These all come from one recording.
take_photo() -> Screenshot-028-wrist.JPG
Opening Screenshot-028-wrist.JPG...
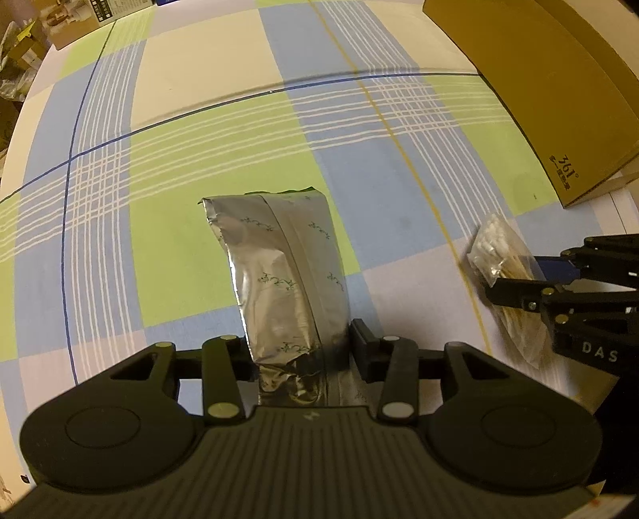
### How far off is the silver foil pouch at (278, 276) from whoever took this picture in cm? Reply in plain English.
11.7 cm, roughly.

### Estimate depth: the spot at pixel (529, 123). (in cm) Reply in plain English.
The camera is 22.3 cm from the spot at pixel (529, 123).

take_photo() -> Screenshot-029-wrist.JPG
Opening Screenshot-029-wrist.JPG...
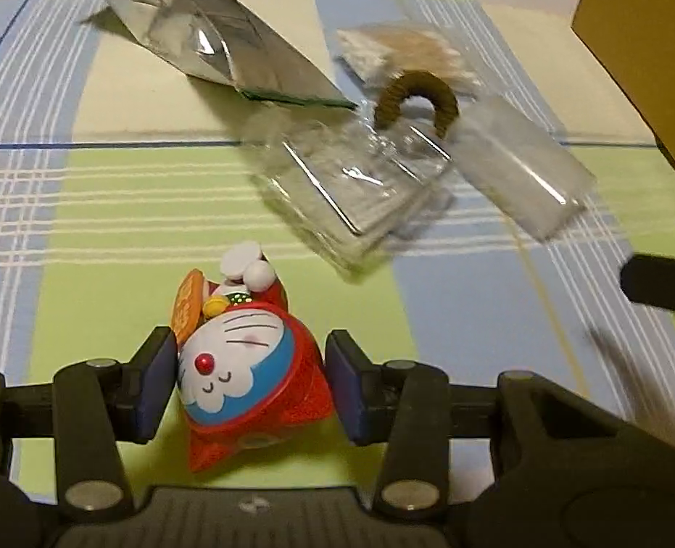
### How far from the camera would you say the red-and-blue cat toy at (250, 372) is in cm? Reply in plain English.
The red-and-blue cat toy at (250, 372) sits about 13.8 cm away.

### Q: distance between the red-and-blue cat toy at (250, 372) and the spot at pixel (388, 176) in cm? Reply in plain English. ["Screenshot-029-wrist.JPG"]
12.7 cm or so.

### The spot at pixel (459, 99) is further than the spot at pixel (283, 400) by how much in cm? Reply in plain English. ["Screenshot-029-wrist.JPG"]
It's 17.4 cm farther away.

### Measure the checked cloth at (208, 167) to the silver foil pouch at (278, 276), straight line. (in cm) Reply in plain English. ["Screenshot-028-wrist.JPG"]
About 14.0 cm, straight-line.

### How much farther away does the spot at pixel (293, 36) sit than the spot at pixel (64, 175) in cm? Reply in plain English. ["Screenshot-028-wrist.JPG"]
Around 5.8 cm, I think.

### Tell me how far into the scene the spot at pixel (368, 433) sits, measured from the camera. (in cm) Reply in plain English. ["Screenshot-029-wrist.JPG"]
It's 11.1 cm away.

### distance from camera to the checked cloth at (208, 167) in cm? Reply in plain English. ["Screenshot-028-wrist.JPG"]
Its depth is about 21.3 cm.

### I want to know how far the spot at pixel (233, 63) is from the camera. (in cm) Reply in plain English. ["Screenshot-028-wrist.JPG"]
24.7 cm, roughly.

